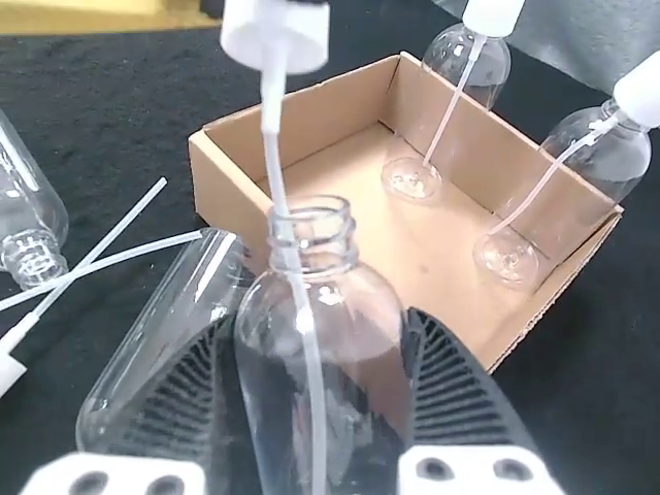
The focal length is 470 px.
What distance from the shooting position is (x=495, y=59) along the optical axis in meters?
0.216

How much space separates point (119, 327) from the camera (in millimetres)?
198

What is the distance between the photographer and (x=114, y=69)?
0.286 meters

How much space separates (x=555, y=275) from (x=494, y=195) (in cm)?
6.1

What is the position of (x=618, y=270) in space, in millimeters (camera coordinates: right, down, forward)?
(169, 16, 270)

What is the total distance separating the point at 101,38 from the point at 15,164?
13.3cm

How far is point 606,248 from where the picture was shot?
0.916 ft

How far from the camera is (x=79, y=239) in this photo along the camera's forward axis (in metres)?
0.216

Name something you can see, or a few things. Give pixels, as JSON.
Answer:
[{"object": "uncapped clear bottle", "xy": [327, 305]}]

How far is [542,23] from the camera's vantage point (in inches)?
15.33

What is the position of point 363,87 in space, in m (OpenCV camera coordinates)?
(0.023, -0.092, 0.278)

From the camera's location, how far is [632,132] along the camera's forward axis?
185 mm

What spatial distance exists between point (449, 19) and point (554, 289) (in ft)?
0.949

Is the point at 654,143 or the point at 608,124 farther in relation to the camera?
the point at 654,143

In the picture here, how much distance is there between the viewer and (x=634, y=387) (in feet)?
0.748

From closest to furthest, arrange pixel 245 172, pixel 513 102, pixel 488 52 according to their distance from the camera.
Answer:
pixel 488 52 → pixel 245 172 → pixel 513 102

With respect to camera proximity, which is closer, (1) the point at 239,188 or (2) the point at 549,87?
(1) the point at 239,188
